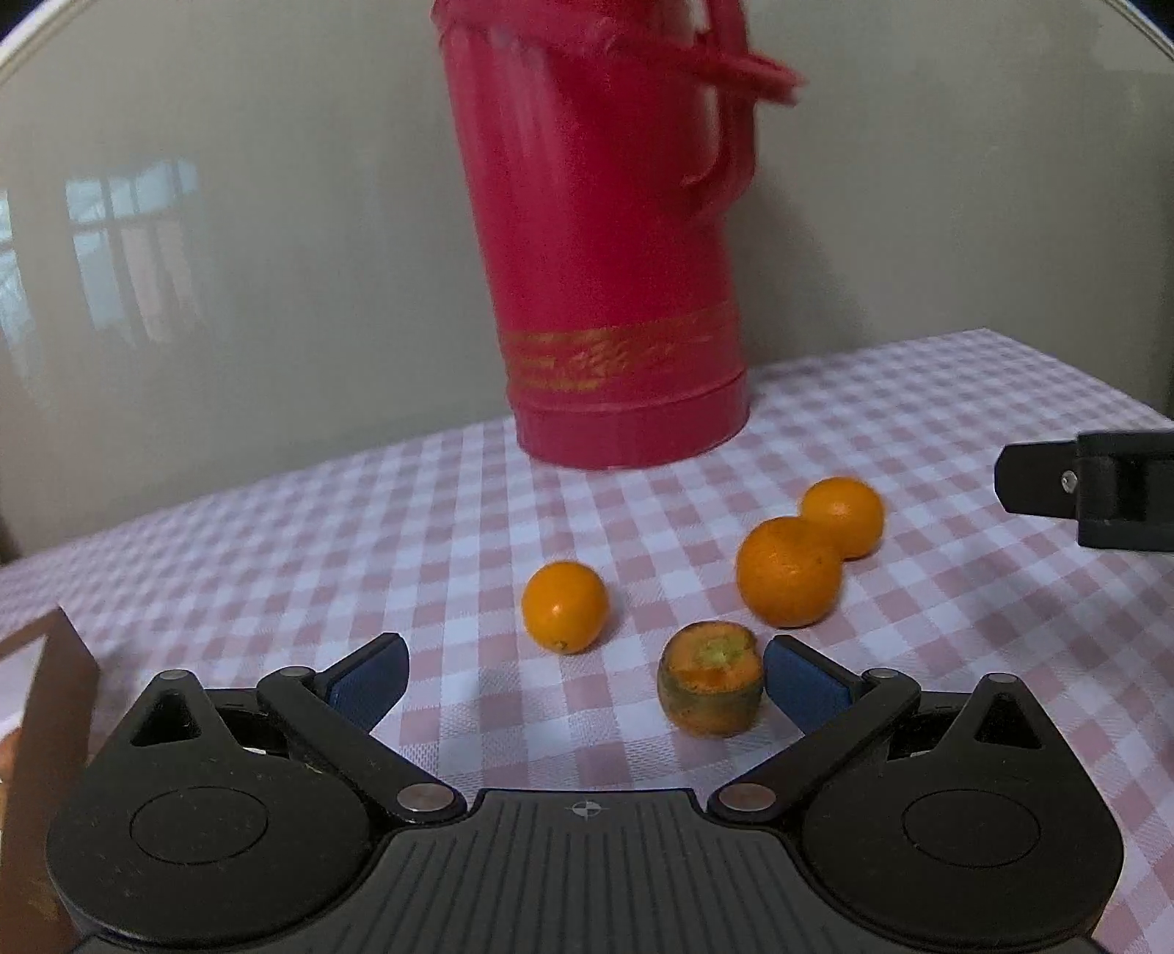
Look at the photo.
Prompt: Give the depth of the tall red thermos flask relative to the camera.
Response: About 22.5 centimeters.

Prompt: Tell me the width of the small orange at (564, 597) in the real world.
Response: About 3.0 centimeters.

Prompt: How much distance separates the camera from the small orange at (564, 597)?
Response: About 18.3 centimeters.

